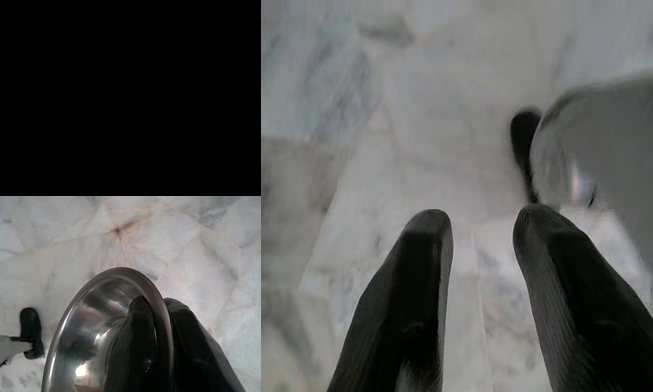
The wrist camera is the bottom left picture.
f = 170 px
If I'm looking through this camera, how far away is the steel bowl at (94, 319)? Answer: 16.0 cm
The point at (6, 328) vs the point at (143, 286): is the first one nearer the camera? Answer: No
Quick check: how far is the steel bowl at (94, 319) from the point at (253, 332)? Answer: 77.4 cm
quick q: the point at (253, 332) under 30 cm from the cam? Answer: No
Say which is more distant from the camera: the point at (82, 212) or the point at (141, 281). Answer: The point at (82, 212)
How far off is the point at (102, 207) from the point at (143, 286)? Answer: 72.1 cm
